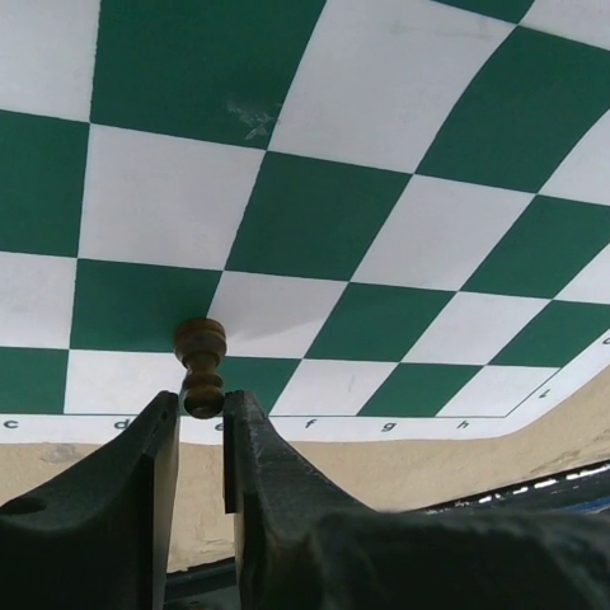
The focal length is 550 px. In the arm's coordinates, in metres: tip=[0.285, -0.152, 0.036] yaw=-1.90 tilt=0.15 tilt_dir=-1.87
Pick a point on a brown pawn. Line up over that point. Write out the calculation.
Brown pawn: pixel (201, 333)
Where the gripper would land: (209, 402)
Error right in the image ≈ 0.001 m
Error up in the image ≈ 0.008 m
Image right, in the arm's axes = (cos(yaw), sin(yaw)) = (cos(-1.90), sin(-1.90)) = (-0.323, -0.946)
Image up, in the arm's axes = (-sin(yaw), cos(yaw)) = (0.946, -0.323)
Move = error right × image right + error up × image up = 0.001 × (-0.323, -0.946) + 0.008 × (0.946, -0.323) = (0.007, -0.004) m
Goal = tip + move = (0.285, -0.152) + (0.007, -0.004) = (0.292, -0.156) m
Distance to move = √(0.007² + (-0.004)²) = 0.008 m
Already lined up (within 0.02 m)? 0.008 < 0.02, so yes
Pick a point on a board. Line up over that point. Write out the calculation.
Board: pixel (437, 187)
Where the gripper would land: (209, 402)
Error right in the image ≈ 0.060 m
Error up in the image ≈ 0.050 m
Image right, in the arm's axes = (cos(yaw), sin(yaw)) = (cos(-1.90), sin(-1.90)) = (-0.323, -0.946)
Image up, in the arm's axes = (-sin(yaw), cos(yaw)) = (0.946, -0.323)
Move = error right × image right + error up × image up = 0.060 × (-0.323, -0.946) + 0.050 × (0.946, -0.323) = (0.028, -0.073) m
Goal = tip + move = (0.285, -0.152) + (0.028, -0.073) = (0.313, -0.225) m
Distance to move = √(0.028² + (-0.073)²) = 0.078 m
Already lined up (within 0.02 m)? 0.078 ≥ 0.02, so no
